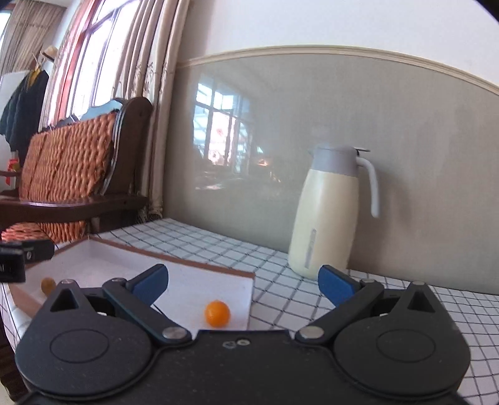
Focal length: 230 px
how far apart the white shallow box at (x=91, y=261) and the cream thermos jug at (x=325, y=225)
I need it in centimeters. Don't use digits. forty-six centimetres
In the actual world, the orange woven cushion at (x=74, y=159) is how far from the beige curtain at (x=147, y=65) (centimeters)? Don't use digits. forty-seven centimetres
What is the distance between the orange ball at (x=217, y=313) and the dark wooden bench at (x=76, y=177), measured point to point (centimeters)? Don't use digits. seventy-seven centimetres
